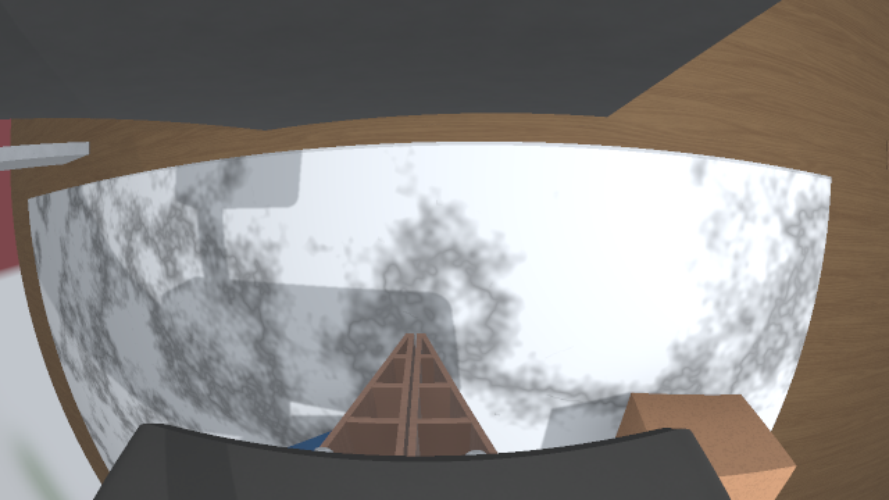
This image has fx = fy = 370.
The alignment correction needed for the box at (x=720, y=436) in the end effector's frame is 15.1 cm right and 4.7 cm down.
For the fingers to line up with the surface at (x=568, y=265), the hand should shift 7.4 cm right.
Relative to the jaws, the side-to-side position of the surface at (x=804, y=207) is 21.9 cm right.
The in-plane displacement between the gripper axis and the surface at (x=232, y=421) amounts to 17.1 cm left and 14.7 cm down.
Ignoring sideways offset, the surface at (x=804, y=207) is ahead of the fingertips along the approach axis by 1.6 cm.
